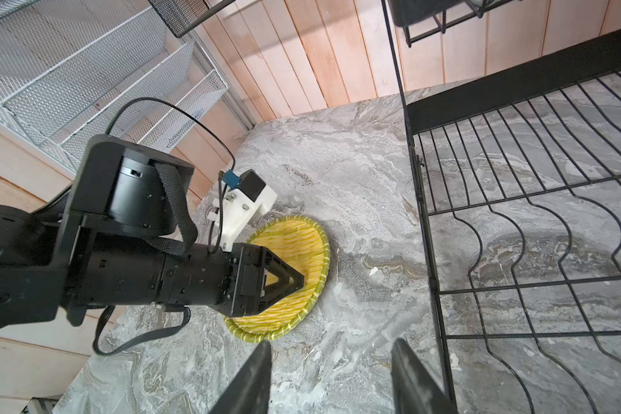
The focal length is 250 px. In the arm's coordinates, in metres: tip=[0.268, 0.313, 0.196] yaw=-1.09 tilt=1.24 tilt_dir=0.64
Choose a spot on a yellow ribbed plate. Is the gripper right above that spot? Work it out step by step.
Yellow ribbed plate: at (295, 237)
Going straight down, the gripper lands at: (417, 408)
Offset right in the picture ≈ -0.131 m
Offset up in the picture ≈ 0.205 m
Picture right, in the arm's axes = (cos(yaw), sin(yaw)) = (cos(-1.09), sin(-1.09)) = (0.462, -0.887)
Picture up, in the arm's axes = (-sin(yaw), cos(yaw)) = (0.887, 0.462)
Move = offset right * picture right + offset up * picture up = -0.131 * (0.462, -0.887) + 0.205 * (0.887, 0.462) = (0.121, 0.211) m
New position = tip + move = (0.268, 0.313) + (0.121, 0.211) = (0.389, 0.524) m
Distance to move = sqrt(0.121^2 + 0.211^2) = 0.243 m
Lined up (within 0.02 m)? 0.243 >= 0.02, so no
